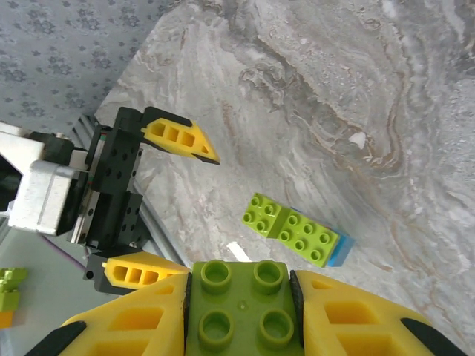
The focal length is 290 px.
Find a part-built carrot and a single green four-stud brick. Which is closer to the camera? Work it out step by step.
Part-built carrot: at (297, 231), depth: about 25.7 cm
Single green four-stud brick: at (241, 308), depth: about 8.2 cm
Compare the depths: 8.2 < 25.7
Answer: single green four-stud brick
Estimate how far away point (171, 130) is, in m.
0.234
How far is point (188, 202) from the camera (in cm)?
47.2
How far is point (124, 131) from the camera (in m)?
0.230
